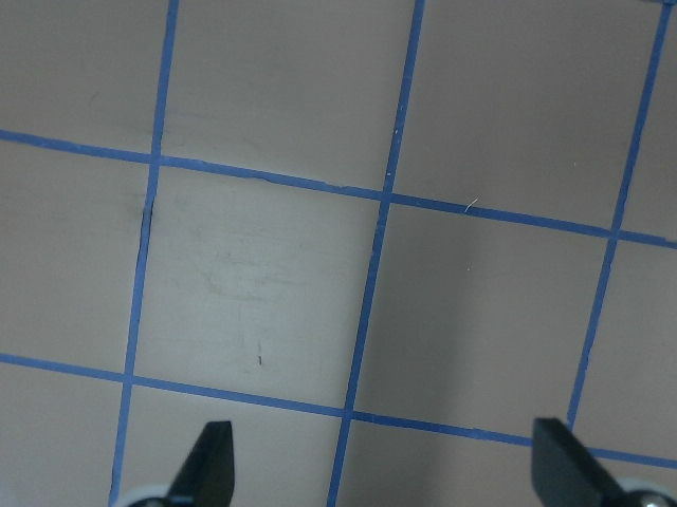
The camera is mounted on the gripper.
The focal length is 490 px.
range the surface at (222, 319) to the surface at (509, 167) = 0.34 meters
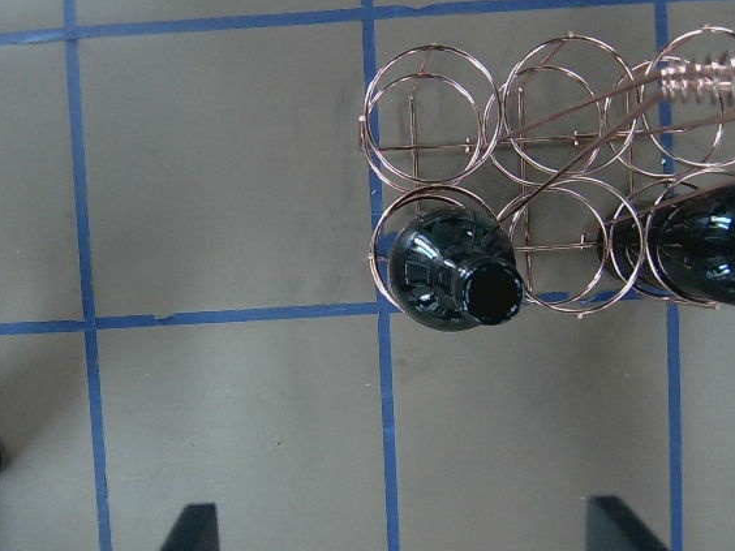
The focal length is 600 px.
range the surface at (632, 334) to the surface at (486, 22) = 0.28 meters
